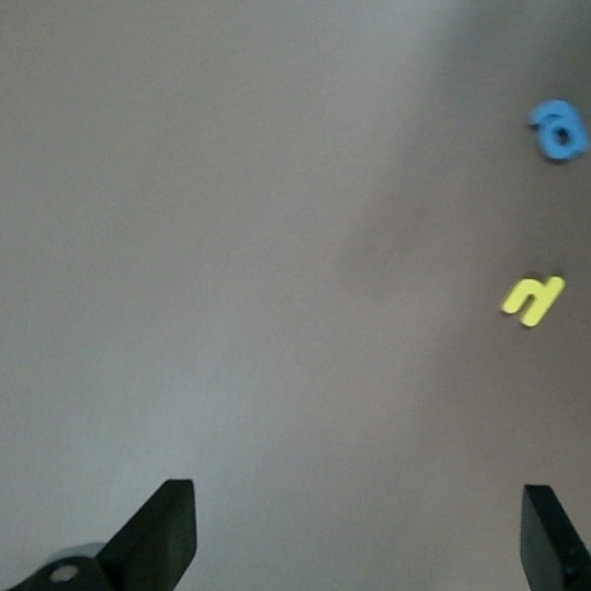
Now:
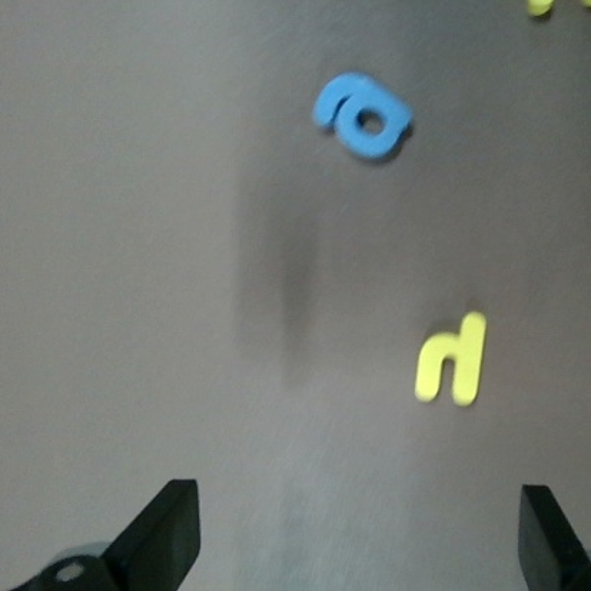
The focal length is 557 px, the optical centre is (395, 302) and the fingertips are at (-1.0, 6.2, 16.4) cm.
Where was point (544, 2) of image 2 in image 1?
out of view
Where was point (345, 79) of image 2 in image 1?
[563, 104]
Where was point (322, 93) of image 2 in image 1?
[543, 103]
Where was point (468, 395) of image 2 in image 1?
[533, 321]
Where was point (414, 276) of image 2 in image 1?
[532, 239]
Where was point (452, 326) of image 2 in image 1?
[542, 279]
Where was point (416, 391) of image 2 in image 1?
[503, 306]
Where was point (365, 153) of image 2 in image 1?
[546, 152]
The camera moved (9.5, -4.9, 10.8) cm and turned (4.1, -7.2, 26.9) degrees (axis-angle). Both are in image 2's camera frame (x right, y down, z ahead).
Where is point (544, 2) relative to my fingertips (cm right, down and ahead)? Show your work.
Same point in image 1: out of view, so can't triangulate
Estimated depth: about 19.8 cm
Right of the camera: about 5.4 cm
Down from the camera: about -10.8 cm
From the fingertips = (right, down, depth) - fingertips = (5.4, -10.8, 19.8) - (-1.0, 6.2, 16.4) = (6.4, -17.0, 3.4) cm
Between the fingers? no
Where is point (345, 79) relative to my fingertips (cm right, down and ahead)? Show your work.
Same point in image 1: (563, 104)
Lens distortion: small
With the camera's turn undone = (563, 104) rotated by (-4.1, 7.2, -26.9) degrees = (533, 70)
Parallax in x = 533 - 345 = 188 px
Pixels from centre = 533 - 395 = 138 px
Depth = (focal length * move right - pixels from centre * move ahead) / parallax = (557 * 9.5 - 138 * 10.8) / 188 = (5291.5 - 1490.4) / 188 = 3801.1 / 188 = 20.2 cm
Right of the camera = (x - centre x) * depth / focal length = (345 - 395) * 20.2 / 557 = -1.8 cm
Down from the camera = (y - centre y) * depth / focal length = (79 - 302) * 20.2 / 557 = -8.1 cm
From the fingertips = (right, down, depth) - fingertips = (-1.8, -8.1, 20.2) - (-1.0, 6.2, 16.4) = (-0.8, -14.3, 3.8) cm
Between the fingers? no
